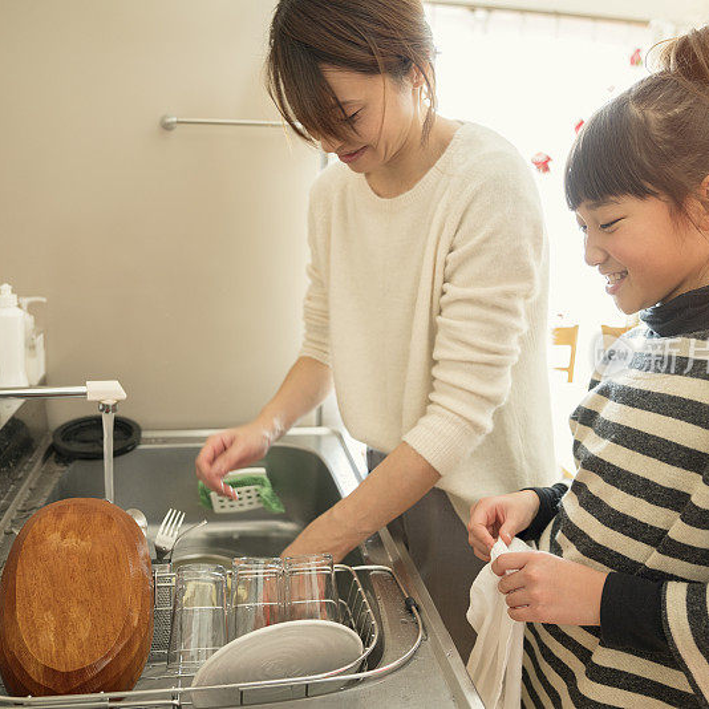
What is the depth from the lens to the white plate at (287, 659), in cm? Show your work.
Edges: (196, 672), (363, 651)
Actual size across the view ~ 17.3 cm
Size in pixels = sqrt((363 - 196)**2 + (672 - 651)**2) = 168 px
Focal length ~ 720 px
Distance = focal length * actual size / size in pixels = 720 * 17.3 / 168 = 74.1 cm
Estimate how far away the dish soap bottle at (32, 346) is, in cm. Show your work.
Edges: (32, 296), (32, 386)
Actual size across the view ~ 17.8 cm
Size in pixels = 386 - 296 = 90 px
Distance = focal length * actual size / size in pixels = 720 * 17.8 / 90 = 142.4 cm
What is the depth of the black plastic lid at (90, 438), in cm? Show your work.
Edges: (51, 440), (141, 435)
Actual size across the view ~ 17.7 cm
Size in pixels = sqrt((141 - 51)**2 + (440 - 435)**2) = 90 px
Distance = focal length * actual size / size in pixels = 720 * 17.7 / 90 = 141.6 cm
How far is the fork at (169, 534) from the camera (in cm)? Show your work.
Edges: (179, 510), (157, 558)
Actual size across the view ~ 8.4 cm
Size in pixels = sqrt((179 - 157)**2 + (558 - 510)**2) = 53 px
Distance = focal length * actual size / size in pixels = 720 * 8.4 / 53 = 114.1 cm
